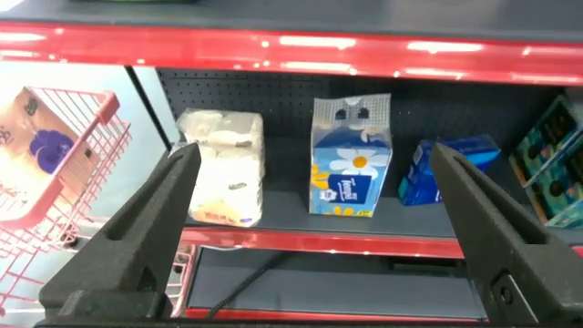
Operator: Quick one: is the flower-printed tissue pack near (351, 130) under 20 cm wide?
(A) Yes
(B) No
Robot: A
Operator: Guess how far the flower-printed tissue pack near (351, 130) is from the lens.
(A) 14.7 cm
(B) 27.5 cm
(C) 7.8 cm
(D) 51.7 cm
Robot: D
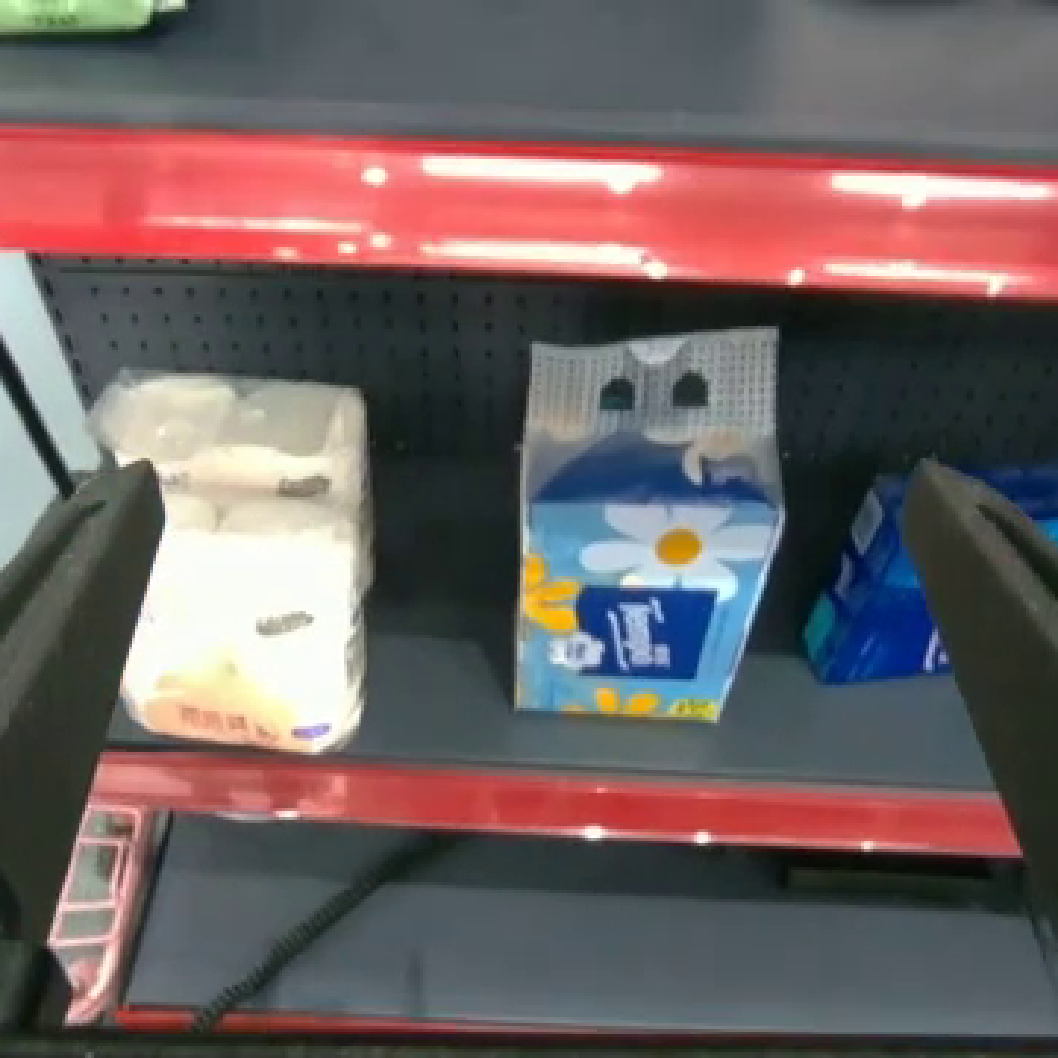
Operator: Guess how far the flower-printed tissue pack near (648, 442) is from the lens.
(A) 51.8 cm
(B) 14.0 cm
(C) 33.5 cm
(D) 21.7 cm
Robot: A
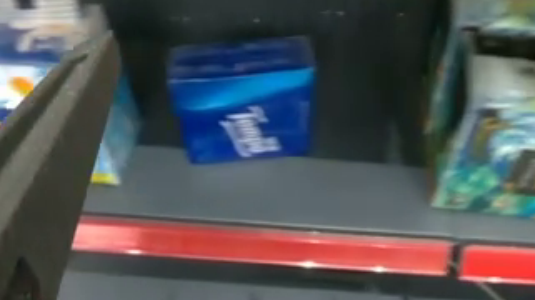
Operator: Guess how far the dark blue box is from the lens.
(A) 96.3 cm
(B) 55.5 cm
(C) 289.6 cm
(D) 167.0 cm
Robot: B
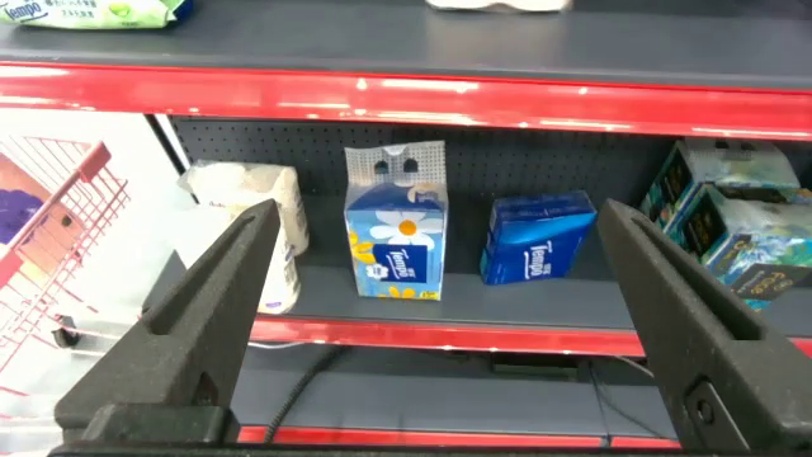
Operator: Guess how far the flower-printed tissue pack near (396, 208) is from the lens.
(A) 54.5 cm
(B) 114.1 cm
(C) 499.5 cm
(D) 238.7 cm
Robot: A
